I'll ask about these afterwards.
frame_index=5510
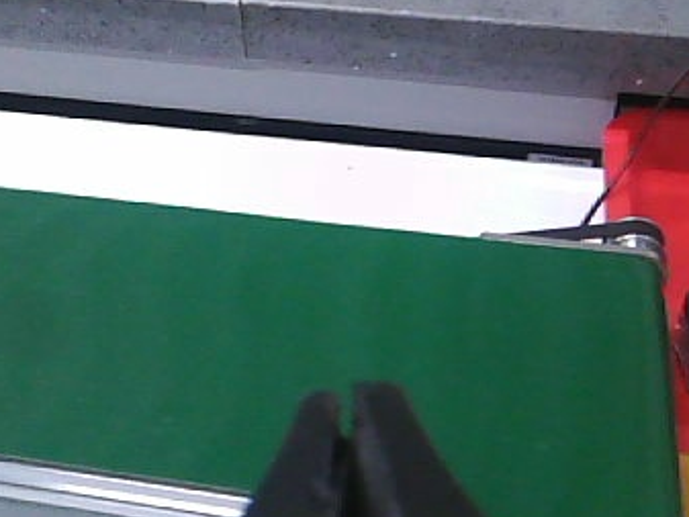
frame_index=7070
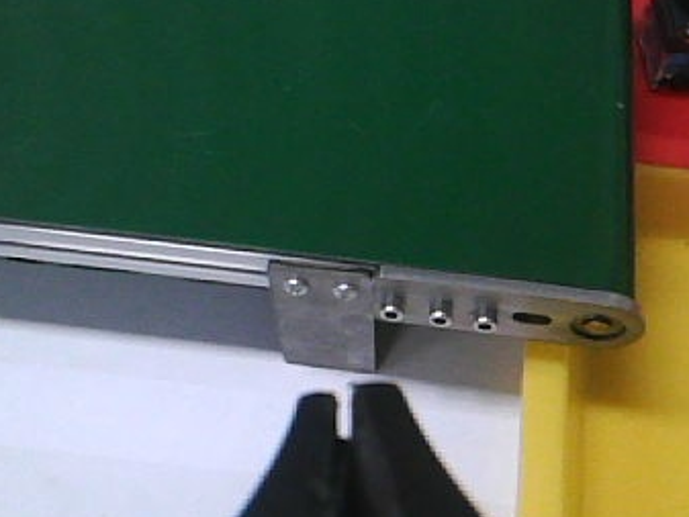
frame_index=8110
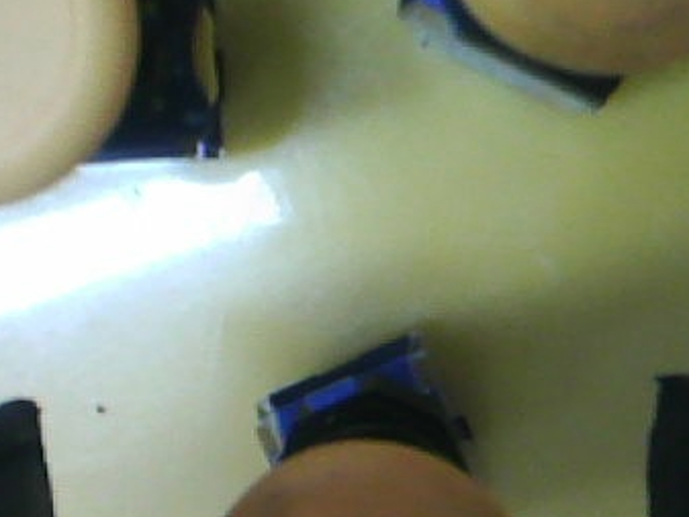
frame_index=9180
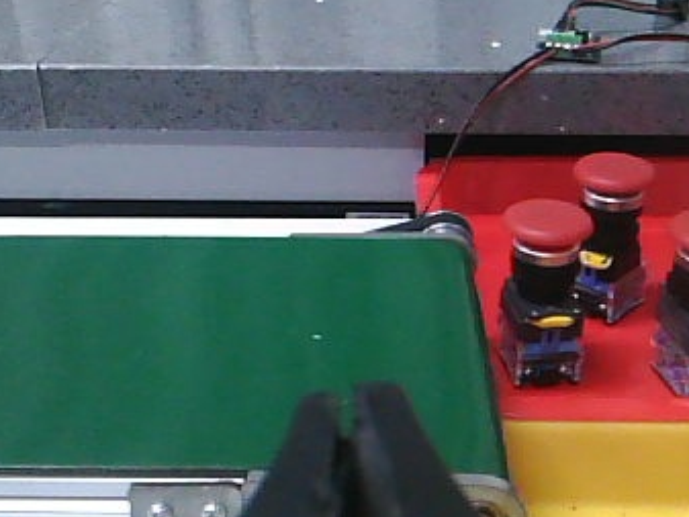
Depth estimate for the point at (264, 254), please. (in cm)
Around 41.7cm.

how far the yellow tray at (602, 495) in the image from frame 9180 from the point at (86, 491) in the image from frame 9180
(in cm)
About 19.2cm.

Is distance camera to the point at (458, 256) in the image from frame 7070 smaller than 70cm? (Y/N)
Y.

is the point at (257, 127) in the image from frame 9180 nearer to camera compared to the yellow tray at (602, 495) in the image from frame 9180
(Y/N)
N.

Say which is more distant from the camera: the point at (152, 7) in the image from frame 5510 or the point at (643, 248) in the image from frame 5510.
The point at (152, 7) in the image from frame 5510 is further away.

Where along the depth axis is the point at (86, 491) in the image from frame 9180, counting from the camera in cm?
Its depth is about 30.0cm.

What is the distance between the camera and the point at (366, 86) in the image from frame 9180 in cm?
The depth is 56.3cm.

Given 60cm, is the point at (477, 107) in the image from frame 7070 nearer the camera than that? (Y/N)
Y.

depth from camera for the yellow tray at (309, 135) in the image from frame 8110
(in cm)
Approximately 18.3cm.

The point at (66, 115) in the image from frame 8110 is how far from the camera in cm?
10.8cm.

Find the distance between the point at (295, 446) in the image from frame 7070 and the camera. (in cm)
Its depth is about 9.9cm.

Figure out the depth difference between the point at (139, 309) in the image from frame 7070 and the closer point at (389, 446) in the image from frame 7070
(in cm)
The point at (139, 309) in the image from frame 7070 sits 28.3cm further back.

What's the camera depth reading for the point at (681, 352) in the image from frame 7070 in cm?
I'd estimate 36.4cm.

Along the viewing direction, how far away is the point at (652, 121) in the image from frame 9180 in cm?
I'd say 56.2cm.

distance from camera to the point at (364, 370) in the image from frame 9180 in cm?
Depth: 34.4cm.

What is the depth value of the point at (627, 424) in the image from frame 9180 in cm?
It's roughly 38.0cm from the lens.

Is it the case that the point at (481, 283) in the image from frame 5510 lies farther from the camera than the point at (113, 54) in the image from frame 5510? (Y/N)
N.

